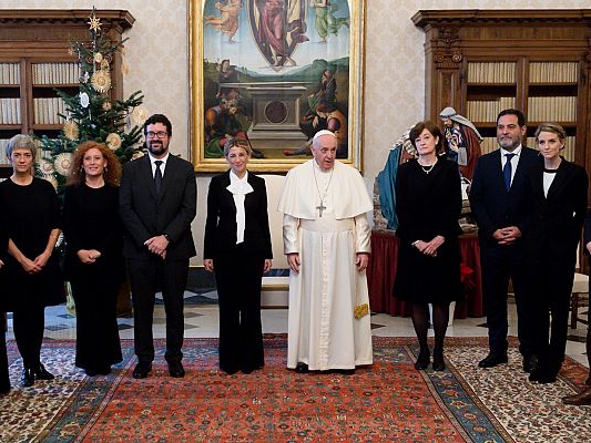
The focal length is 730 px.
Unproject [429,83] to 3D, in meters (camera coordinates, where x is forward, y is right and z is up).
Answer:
(8.17, 1.50, 1.54)

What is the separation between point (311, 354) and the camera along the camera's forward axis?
495cm

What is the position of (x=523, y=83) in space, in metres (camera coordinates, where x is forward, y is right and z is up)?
(8.02, 2.50, 1.51)

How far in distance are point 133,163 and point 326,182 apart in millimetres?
1300

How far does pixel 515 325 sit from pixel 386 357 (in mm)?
1754

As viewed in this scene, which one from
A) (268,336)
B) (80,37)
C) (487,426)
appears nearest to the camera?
(487,426)

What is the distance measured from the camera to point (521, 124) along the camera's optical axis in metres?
4.97

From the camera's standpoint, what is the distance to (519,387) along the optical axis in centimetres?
466

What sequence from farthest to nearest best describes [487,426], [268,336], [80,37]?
[80,37] > [268,336] > [487,426]

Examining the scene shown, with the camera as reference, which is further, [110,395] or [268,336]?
[268,336]

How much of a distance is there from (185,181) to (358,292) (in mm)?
1408

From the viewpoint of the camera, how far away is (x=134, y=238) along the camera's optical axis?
4.80 meters

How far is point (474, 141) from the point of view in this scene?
7.33m

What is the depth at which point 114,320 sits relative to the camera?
16.5 ft

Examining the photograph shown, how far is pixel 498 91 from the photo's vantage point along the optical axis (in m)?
8.25

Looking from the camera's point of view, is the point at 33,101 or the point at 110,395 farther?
the point at 33,101

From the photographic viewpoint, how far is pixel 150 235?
15.8 ft

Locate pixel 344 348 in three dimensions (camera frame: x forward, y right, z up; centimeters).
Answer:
(496, 33, -86)

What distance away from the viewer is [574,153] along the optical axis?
26.8ft

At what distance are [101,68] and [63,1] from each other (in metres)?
1.89

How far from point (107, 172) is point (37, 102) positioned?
361 centimetres

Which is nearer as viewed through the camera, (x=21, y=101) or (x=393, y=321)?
(x=393, y=321)

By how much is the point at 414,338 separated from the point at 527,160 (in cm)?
192
